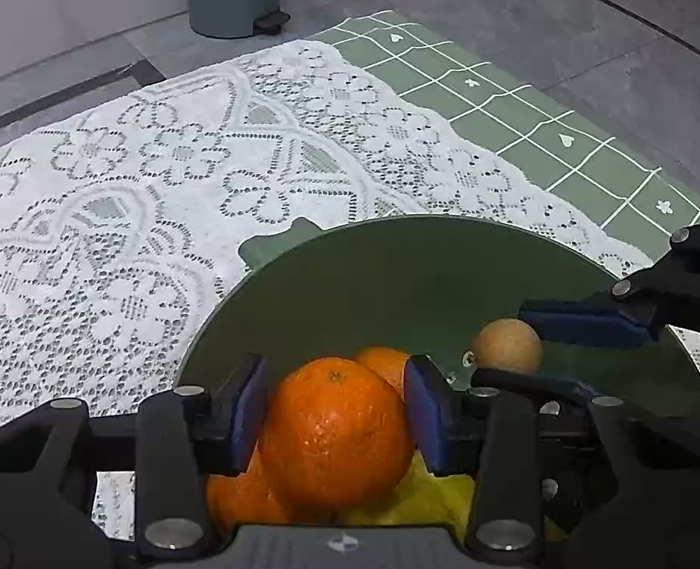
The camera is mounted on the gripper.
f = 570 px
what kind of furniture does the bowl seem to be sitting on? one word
table
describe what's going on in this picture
a black gripper has an orange citrus fruit between its jaws over a green bowl with more orange and yellow fruit in it, while a second gripper reaches in from the right by a small round tan item. the bowl sits on a white lace cloth laid over a green checked one, with a grey tiled floor and part of a bin in the background.
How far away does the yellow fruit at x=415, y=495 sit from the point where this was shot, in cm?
17.2 cm.
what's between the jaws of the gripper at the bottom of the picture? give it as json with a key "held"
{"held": "orange citrus fruit"}
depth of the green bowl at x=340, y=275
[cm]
23.4 cm.
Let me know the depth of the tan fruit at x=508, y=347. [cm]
20.0 cm.
